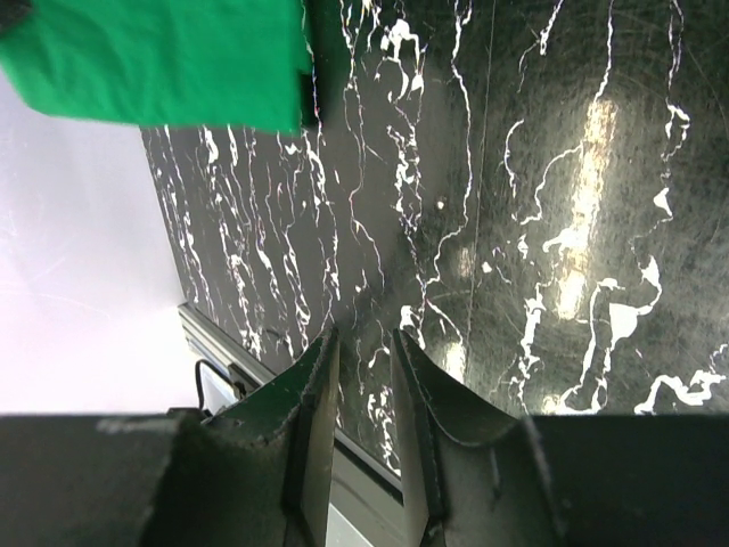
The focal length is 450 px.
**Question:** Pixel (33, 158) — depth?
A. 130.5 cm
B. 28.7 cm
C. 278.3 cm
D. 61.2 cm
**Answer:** D

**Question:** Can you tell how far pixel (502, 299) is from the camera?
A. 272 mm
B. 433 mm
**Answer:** A

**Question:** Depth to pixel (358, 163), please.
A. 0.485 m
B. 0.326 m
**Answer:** B

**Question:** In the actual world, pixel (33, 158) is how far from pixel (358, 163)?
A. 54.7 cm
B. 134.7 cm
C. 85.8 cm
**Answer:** A

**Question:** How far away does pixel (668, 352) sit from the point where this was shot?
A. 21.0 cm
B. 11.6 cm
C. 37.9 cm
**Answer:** A

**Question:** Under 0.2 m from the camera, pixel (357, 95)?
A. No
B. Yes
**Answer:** A

